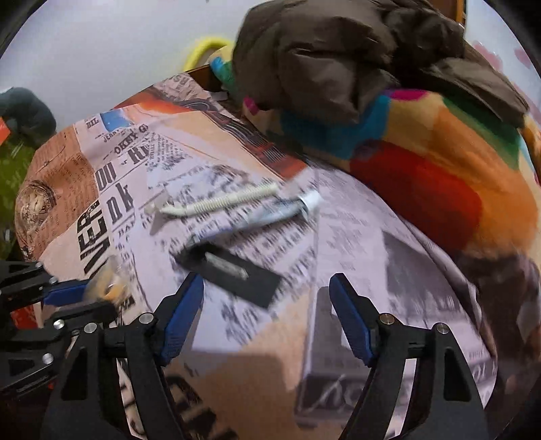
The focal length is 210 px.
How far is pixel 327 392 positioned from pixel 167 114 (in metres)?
0.41

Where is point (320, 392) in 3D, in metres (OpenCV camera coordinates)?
(0.033, 0.098, 0.089)

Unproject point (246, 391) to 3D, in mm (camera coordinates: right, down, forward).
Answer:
(-10, 97, 92)

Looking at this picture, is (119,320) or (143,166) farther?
(143,166)

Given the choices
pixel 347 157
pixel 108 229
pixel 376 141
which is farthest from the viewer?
pixel 347 157

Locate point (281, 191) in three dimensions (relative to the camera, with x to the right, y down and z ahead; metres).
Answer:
(0.015, -0.027, 0.169)

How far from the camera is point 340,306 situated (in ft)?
0.29

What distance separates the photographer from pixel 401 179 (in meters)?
0.19

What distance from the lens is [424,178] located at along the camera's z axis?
169mm

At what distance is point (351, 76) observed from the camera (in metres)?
0.14

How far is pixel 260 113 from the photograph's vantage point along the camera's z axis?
34.0 centimetres

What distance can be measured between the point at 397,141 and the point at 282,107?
13.2 centimetres

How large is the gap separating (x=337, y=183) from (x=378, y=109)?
0.10 metres

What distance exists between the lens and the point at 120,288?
126 mm

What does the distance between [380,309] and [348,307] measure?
2.17 inches

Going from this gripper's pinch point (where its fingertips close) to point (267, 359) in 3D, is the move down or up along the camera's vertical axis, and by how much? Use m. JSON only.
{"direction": "down", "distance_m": 0.042}

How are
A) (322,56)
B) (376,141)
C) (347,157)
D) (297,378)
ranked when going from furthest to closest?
(347,157)
(376,141)
(322,56)
(297,378)

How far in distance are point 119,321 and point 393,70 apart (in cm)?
40.4

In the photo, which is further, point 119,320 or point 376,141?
point 376,141

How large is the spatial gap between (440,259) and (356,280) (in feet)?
0.37

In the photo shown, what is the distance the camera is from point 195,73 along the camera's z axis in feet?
1.52

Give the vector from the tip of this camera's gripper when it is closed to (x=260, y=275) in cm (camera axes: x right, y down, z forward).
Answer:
(-0.3, -0.4, 0.1)

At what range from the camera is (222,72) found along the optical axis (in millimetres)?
431

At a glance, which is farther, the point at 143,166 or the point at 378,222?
the point at 143,166

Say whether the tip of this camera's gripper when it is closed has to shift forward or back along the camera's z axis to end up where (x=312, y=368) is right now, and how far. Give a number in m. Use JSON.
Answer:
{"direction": "back", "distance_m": 0.031}

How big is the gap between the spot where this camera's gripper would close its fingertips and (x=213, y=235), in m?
0.05

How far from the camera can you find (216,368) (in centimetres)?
10.1
